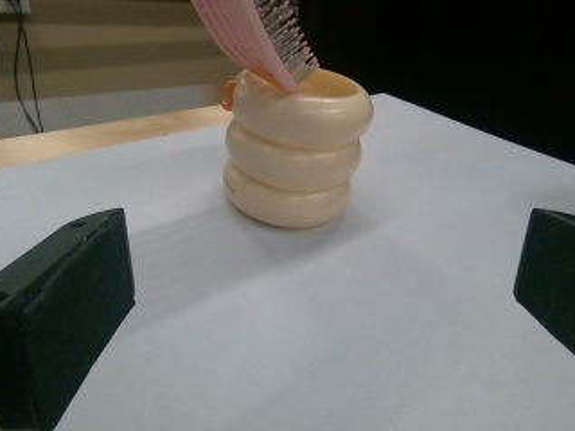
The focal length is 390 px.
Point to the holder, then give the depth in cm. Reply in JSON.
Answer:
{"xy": [297, 149], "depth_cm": 25.7}

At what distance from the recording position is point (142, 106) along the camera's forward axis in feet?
6.541

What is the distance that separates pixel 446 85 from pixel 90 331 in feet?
4.309

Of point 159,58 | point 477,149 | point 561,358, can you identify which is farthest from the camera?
point 159,58

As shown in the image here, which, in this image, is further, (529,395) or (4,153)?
(4,153)

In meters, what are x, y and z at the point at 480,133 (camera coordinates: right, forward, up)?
(0.263, 0.532, 0.111)

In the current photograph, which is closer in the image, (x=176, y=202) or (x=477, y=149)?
(x=176, y=202)

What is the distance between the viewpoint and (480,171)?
430 millimetres

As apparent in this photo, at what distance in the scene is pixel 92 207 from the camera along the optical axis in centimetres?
28.2

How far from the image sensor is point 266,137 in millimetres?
253

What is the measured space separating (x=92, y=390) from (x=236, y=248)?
12.2 cm

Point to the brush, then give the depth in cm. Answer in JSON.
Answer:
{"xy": [261, 35], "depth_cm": 20.4}

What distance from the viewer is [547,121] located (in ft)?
3.426

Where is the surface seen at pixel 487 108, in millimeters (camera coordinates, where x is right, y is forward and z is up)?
(583, 1139, 312)

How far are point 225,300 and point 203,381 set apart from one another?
0.053 meters

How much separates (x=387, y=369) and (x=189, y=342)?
10.4 cm

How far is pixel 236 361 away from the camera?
0.640 feet

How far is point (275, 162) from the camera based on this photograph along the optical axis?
0.852ft

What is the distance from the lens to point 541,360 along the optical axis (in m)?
0.225
